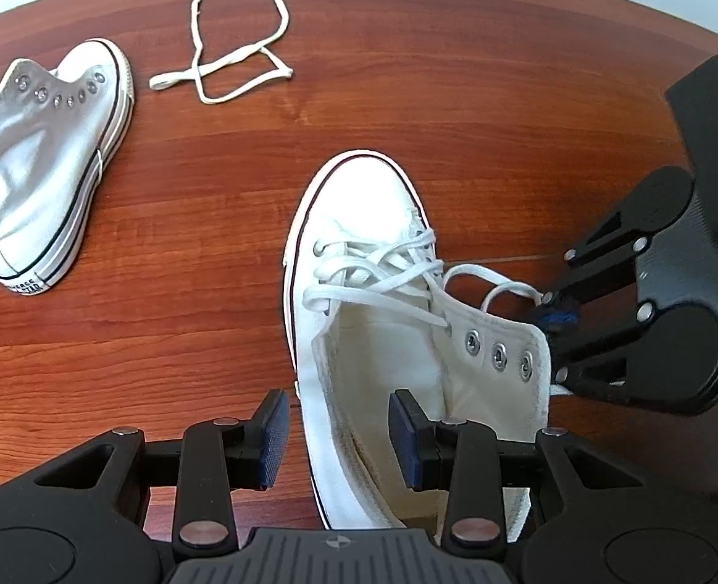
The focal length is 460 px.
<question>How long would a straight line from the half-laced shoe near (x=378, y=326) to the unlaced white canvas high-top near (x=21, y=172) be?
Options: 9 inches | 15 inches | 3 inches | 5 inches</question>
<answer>9 inches</answer>
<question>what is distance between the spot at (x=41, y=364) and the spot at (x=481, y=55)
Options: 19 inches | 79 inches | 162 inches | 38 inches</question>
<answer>19 inches</answer>
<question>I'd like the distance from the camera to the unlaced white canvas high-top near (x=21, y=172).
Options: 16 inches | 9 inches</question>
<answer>9 inches</answer>
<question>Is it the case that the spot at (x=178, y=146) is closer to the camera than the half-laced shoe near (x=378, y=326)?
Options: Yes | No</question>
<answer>No</answer>
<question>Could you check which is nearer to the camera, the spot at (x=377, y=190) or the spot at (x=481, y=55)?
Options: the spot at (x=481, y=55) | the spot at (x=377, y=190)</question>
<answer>the spot at (x=377, y=190)</answer>
